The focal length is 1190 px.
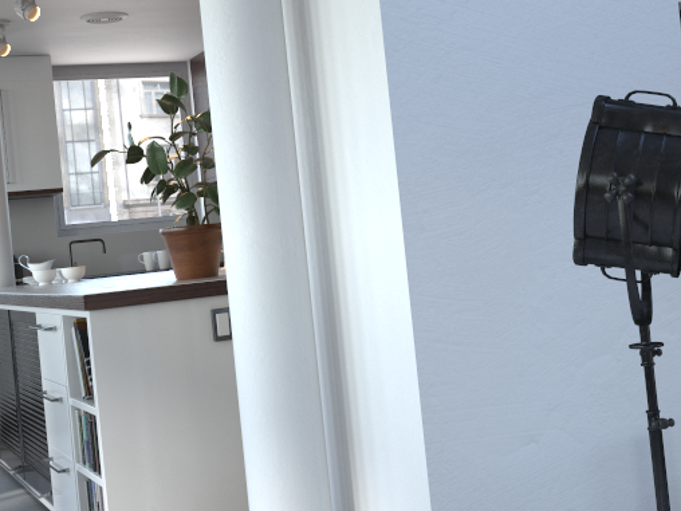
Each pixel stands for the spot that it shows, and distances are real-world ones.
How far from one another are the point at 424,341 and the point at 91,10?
553 cm

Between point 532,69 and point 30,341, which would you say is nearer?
point 532,69

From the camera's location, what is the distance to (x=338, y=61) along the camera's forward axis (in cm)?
331

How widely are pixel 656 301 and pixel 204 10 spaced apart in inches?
60.5

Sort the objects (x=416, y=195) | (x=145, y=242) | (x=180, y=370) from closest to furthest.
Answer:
(x=416, y=195) < (x=180, y=370) < (x=145, y=242)

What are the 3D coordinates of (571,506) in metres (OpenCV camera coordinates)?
(0.63, 0.68, 3.25)

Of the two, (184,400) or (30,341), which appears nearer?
(184,400)

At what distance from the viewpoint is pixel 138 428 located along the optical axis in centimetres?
445

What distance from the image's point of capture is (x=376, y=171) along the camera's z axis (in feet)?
10.4

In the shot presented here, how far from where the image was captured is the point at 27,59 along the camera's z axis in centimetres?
940

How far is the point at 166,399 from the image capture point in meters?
4.50

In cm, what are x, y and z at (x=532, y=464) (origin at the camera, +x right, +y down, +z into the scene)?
(51, 56, 320)

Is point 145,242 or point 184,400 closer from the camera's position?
point 184,400

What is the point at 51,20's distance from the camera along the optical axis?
26.7 ft

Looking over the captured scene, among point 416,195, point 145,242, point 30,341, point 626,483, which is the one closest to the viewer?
point 416,195

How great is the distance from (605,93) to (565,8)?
0.26m

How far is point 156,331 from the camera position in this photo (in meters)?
4.49

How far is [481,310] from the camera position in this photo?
315cm

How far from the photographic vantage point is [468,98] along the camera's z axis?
315cm

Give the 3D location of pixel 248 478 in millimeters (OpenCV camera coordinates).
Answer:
(-263, 635, 3428)

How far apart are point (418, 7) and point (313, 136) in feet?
1.96

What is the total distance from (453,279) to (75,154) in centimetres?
749

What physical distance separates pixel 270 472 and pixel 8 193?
6.51 m
